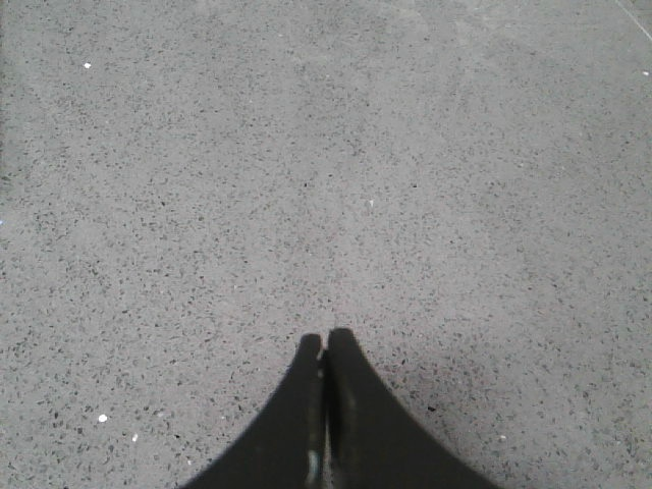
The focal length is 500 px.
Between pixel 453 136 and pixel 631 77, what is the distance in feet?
0.631

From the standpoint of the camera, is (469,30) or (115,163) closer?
(115,163)

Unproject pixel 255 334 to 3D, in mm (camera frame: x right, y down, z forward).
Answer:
(-38, 58, 284)

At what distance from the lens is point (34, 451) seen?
24.1 centimetres

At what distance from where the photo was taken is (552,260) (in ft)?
1.093

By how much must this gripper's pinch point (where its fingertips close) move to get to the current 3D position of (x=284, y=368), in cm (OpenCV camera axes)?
(-2.4, 4.2, 15.9)

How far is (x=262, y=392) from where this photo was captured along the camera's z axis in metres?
0.267

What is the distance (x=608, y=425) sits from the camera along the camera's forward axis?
0.278m

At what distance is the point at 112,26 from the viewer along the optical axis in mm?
409

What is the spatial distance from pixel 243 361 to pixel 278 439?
21.0cm

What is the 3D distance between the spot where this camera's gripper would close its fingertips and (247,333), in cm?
17.5

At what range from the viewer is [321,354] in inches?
3.98

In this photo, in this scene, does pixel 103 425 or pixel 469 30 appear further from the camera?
pixel 469 30

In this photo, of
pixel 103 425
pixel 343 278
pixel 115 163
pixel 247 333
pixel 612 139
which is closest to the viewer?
pixel 103 425

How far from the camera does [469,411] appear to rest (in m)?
0.274

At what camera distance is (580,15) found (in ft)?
1.606

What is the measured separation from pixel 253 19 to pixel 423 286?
0.277 meters

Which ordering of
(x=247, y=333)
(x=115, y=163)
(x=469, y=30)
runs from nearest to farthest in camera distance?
(x=247, y=333) → (x=115, y=163) → (x=469, y=30)

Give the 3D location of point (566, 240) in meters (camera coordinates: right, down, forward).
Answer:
(0.166, 0.006, 0.343)

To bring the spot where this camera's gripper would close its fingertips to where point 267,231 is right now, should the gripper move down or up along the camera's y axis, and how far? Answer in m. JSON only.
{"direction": "up", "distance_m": 0.033}

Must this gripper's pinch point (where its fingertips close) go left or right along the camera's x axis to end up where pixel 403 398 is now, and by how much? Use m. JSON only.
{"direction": "right", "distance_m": 0.041}

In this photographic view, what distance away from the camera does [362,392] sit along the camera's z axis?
8.5cm

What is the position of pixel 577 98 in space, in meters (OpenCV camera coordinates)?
(0.213, -0.113, 0.424)

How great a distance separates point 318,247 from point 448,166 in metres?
0.121

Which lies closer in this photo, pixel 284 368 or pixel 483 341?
pixel 284 368

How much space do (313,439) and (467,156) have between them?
1.092 feet

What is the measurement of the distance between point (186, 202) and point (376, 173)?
132mm
